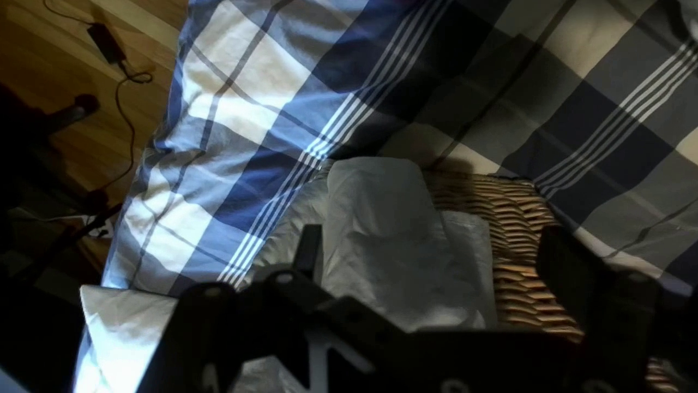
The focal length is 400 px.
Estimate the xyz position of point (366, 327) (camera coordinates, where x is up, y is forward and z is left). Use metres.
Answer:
(-0.028, 0.088, -0.003)

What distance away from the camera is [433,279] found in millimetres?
273

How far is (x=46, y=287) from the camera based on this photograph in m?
1.628

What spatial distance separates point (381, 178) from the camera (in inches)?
13.85

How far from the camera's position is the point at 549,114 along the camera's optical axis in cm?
51.5

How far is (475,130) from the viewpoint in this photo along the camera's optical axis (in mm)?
536

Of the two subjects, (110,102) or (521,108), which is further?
(110,102)

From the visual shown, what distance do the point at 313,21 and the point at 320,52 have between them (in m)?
0.036

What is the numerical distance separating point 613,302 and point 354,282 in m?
0.173

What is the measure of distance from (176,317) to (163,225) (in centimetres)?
62.9

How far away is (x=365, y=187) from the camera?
1.106ft

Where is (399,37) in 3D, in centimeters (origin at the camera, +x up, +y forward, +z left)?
(18.7, 46.5, -5.6)

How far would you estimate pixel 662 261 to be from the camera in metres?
0.598

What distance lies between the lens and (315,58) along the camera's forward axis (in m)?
0.484

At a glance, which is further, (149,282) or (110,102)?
(110,102)

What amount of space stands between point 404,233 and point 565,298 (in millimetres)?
173

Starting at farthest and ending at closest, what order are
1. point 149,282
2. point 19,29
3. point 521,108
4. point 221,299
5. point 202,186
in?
point 19,29, point 149,282, point 202,186, point 521,108, point 221,299

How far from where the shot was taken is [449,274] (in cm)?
28.4

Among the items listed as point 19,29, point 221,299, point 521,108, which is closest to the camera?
point 221,299

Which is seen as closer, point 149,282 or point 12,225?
point 149,282

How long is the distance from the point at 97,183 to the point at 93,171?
0.052 meters

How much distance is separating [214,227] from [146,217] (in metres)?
0.135

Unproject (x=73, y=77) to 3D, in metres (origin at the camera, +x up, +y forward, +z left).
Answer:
(0.383, 1.268, 0.882)
